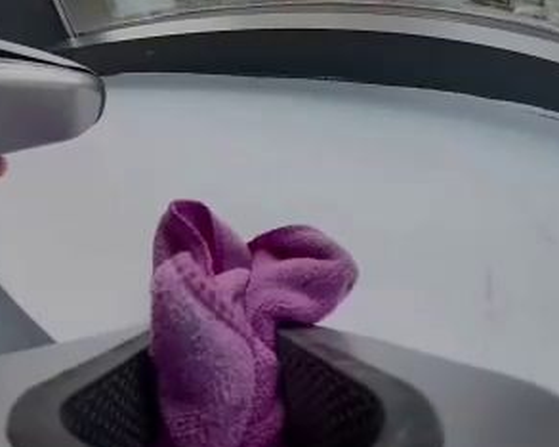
- Range to the surface at (481, 107)? Reply in plain English.
- It's roughly 8.6in from the lens.
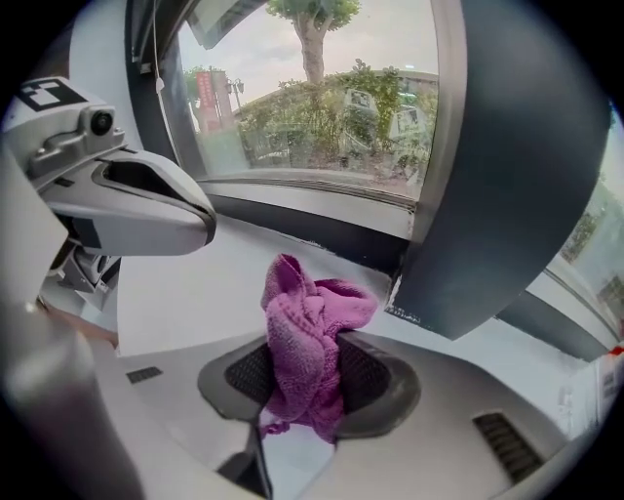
- Range to the white counter at (185, 283)? Reply in plain English.
- It's roughly 7.0in from the lens.
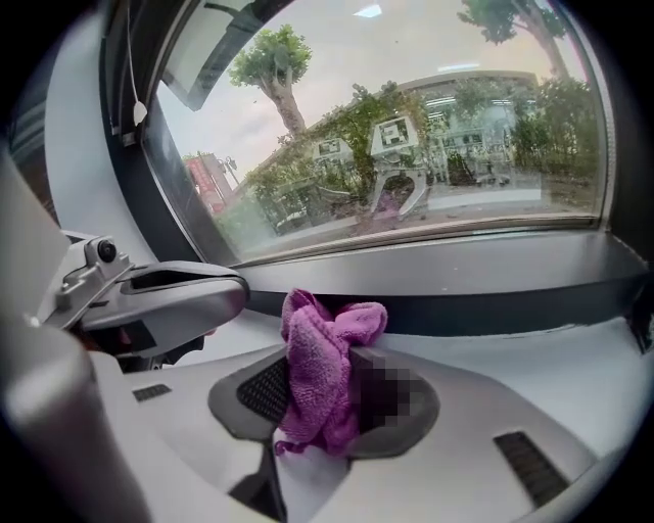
- Range to the surface at (261, 129)? Reply in plain English.
- It's roughly 6.6in from the lens.
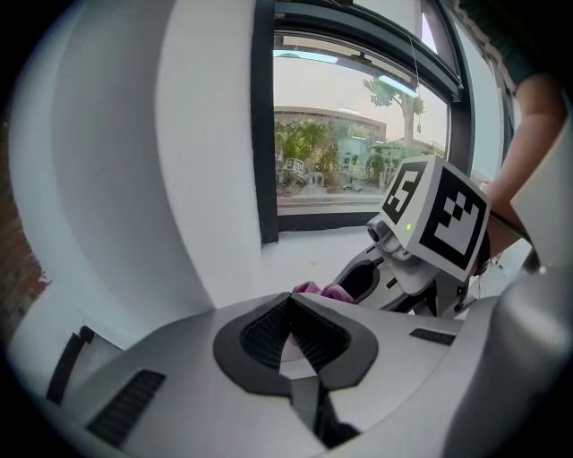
- Range to the surface at (346, 327)? Reply in plain English.
- It's roughly 2.1in from the lens.
